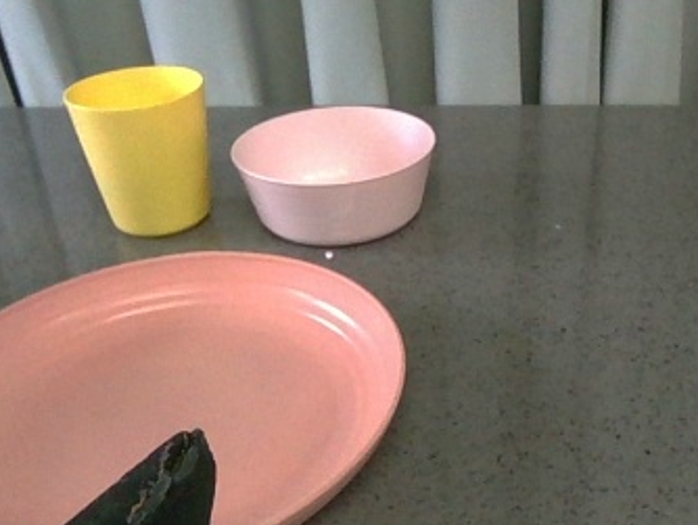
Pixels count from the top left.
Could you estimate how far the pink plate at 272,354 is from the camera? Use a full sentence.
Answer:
The estimated depth of the pink plate at 272,354 from the camera is 15.1 inches.
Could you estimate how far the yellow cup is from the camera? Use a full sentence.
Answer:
The estimated depth of the yellow cup from the camera is 17.6 inches.
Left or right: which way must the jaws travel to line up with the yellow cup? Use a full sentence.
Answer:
To reach the yellow cup, the hand has to go left.
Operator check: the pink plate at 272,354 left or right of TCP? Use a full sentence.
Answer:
Horizontally, the pink plate at 272,354 is offset from the gripper to the left.
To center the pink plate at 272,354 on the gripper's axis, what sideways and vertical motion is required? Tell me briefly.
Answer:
Go 3.7 inches left and 6.3 inches down.
